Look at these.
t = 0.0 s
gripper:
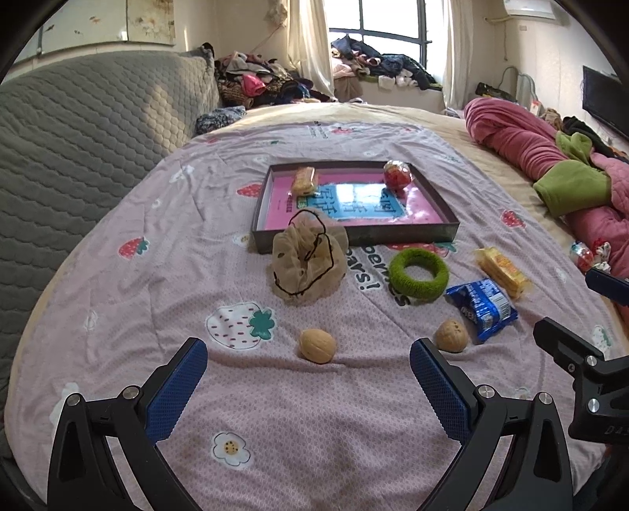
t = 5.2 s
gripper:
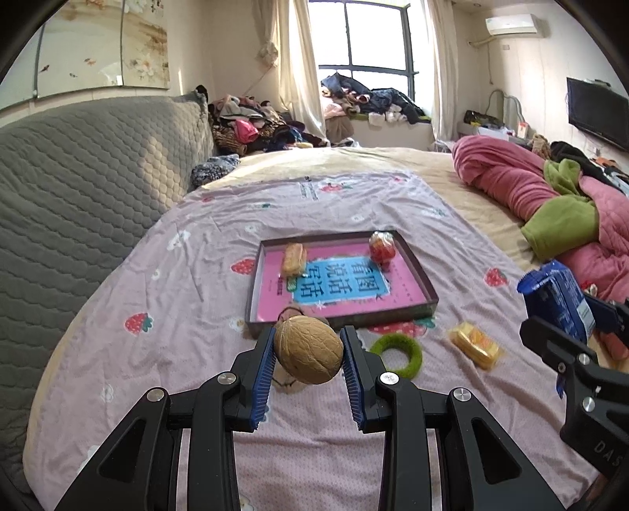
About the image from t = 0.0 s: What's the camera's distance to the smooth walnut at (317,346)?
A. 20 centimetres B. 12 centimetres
A.
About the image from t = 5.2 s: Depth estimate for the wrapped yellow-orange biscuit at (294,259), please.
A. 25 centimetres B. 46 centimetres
B.
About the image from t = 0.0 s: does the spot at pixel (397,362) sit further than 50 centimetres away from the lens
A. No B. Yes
A.
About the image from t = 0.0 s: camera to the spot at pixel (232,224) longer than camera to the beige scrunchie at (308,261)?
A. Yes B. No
A.
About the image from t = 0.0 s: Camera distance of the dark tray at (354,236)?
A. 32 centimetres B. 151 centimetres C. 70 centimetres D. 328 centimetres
A.
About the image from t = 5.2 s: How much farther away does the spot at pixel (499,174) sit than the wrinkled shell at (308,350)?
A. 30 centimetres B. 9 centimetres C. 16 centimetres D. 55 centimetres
D.
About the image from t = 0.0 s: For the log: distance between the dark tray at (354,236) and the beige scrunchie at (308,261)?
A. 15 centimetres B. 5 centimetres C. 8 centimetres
C.
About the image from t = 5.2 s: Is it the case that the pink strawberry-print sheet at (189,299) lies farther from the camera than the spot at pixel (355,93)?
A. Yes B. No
B.
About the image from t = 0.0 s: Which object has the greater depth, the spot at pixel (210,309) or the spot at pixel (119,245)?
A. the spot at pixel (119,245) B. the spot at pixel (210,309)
A.
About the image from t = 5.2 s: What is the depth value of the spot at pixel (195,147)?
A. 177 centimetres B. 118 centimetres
B.
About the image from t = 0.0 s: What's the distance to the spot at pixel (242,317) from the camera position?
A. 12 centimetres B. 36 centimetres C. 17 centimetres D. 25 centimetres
D.
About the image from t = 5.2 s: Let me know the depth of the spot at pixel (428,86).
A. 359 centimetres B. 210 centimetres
B.
